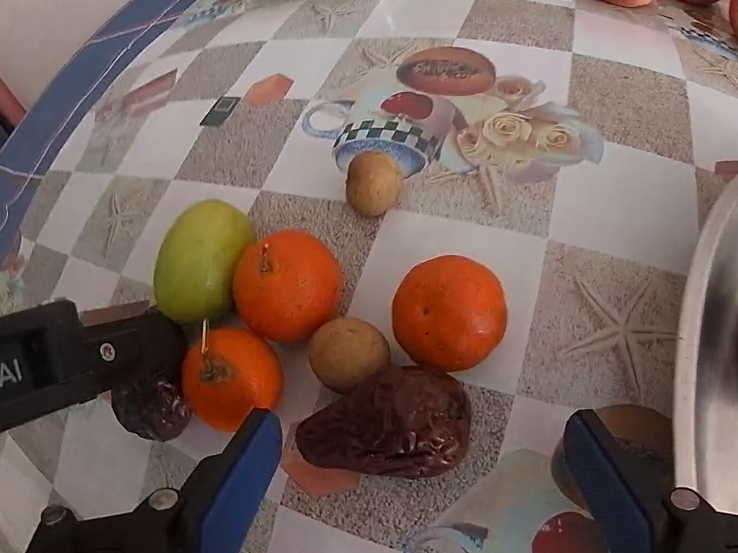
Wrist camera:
Input: Turn the picture a quarter turn clockwise: would the wrinkled brown date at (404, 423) be below or above the green fruit at (203, 245)?
Output: below
Input: Pushing the green fruit at (203, 245) in a straight line until it touches the wrinkled brown date: which way does the green fruit at (203, 245) travel in the camera's view, left or right?
Output: right
Input: In a NumPy image array indexed as img[row, col] with row 0 at the top, is the row index of the green fruit at (203, 245) smaller than that of the wrinkled brown date?
Output: yes
